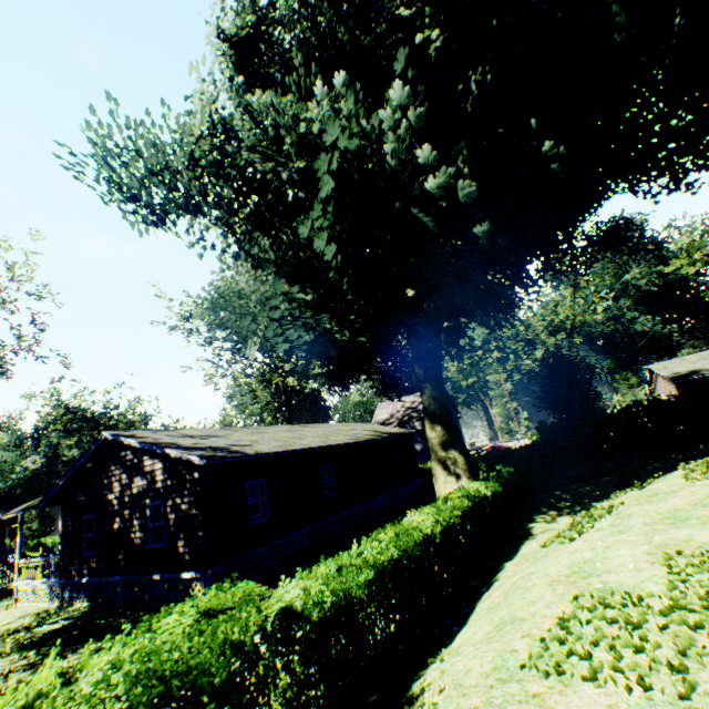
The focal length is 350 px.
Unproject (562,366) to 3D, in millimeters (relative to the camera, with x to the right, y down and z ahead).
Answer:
(15820, 886, 27000)

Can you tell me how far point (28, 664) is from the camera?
983 cm

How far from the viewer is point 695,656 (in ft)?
9.83

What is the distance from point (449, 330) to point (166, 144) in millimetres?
22933

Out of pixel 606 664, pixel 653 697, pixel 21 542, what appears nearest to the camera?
pixel 653 697

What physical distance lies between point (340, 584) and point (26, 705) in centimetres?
368

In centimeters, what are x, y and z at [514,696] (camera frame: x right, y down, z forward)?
(159, 339, 352)

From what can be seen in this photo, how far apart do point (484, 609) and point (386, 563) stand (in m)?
1.88

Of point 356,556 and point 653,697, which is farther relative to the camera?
point 356,556

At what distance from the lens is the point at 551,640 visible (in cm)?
404

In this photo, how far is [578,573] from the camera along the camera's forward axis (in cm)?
530

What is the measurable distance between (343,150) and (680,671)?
970 cm

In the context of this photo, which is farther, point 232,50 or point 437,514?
point 232,50

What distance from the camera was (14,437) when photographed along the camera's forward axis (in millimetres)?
66125

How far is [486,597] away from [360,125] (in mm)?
10461

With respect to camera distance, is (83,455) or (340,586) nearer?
(340,586)

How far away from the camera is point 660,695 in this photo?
9.45 ft

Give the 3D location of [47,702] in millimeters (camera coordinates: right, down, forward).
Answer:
(-2637, 2989, 3041)

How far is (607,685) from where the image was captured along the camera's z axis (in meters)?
3.18

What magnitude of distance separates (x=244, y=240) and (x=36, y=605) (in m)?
20.1

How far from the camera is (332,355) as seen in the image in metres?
17.6

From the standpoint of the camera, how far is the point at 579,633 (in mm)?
3812

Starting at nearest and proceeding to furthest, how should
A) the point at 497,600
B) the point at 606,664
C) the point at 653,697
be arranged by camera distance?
1. the point at 653,697
2. the point at 606,664
3. the point at 497,600
